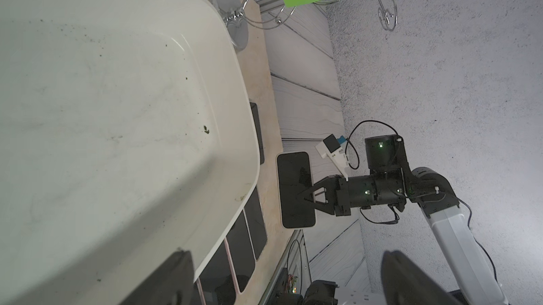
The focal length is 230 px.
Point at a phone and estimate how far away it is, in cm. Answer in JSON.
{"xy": [294, 217], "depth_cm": 46.5}
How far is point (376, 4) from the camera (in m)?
0.693
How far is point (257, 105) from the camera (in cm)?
61.9
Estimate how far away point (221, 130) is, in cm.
40.1
